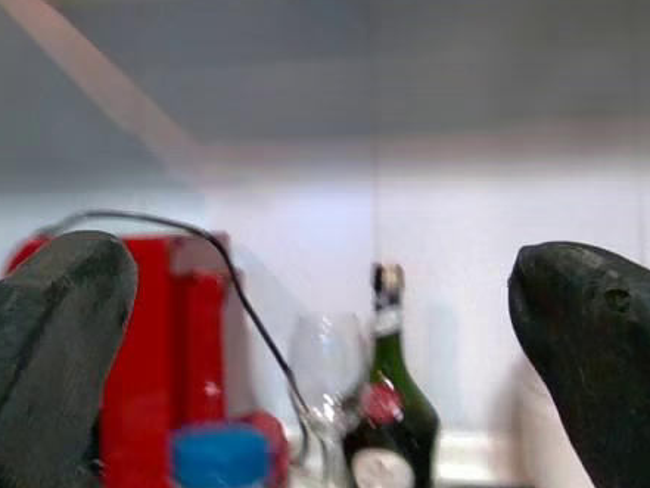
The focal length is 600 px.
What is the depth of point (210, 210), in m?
0.738
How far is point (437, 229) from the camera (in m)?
0.686
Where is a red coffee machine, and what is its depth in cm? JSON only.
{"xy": [179, 375], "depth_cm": 51.7}
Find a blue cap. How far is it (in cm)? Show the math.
Location: (224, 456)
Edge pixels: (173, 458), (267, 458)
Apparent size = 267 - 173 = 94 px
True size ≈ 2.9 cm
Distance from the camera = focal length * true size / apparent size = 600 * 2.9 / 94 = 18.5 cm
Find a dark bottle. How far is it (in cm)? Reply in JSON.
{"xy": [391, 445], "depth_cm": 56.3}
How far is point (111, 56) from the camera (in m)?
0.771
